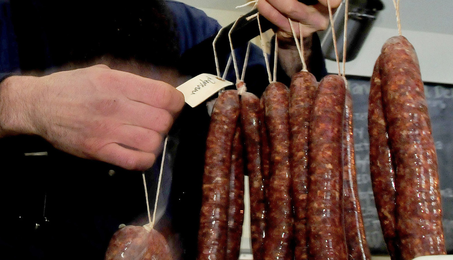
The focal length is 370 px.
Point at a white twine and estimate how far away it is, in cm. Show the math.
Location: (264, 50)
Edge pixels: (256, 13), (271, 82)
Apparent span = √((271 − 256)² + (82 − 13)²) = 71 px
Physical span ≈ 6.7 cm
Distance from the camera = focal length × physical span / apparent span = 370 × 6.7 / 71 = 34.9 cm
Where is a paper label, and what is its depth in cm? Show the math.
Location: (201, 88)
Edge pixels: (184, 94), (232, 82)
Apparent span = √((232 − 184)² + (94 − 82)²) = 49 px
Physical span ≈ 4.6 cm
Distance from the camera = focal length × physical span / apparent span = 370 × 4.6 / 49 = 34.7 cm
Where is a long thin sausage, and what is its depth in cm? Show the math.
Location: (265, 149)
Edge pixels: (263, 93), (267, 206)
Apparent span = √((267 − 263)² + (206 − 93)²) = 113 px
Physical span ≈ 10.6 cm
Distance from the camera = focal length × physical span / apparent span = 370 × 10.6 / 113 = 34.7 cm
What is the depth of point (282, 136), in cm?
32.4
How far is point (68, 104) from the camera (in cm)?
30.9
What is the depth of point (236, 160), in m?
0.37
